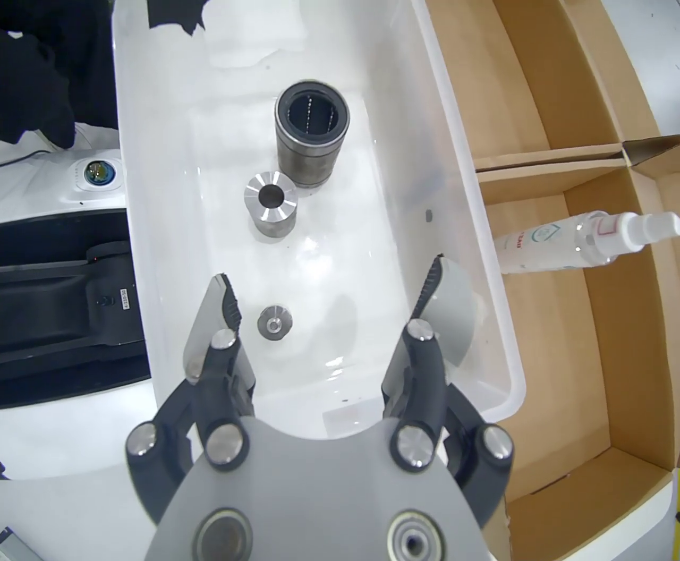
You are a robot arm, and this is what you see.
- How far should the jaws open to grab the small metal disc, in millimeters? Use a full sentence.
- The physical width of the small metal disc comes out to 25 millimetres.
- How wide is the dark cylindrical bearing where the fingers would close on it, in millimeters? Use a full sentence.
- The true width of the dark cylindrical bearing is 48 millimetres.
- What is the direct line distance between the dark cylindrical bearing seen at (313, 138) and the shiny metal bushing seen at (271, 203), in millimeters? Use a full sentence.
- A string stretched from the dark cylindrical bearing to the shiny metal bushing would measure 55 millimetres.
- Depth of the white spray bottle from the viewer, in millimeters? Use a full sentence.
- Looking through the camera, the white spray bottle is about 168 millimetres away.
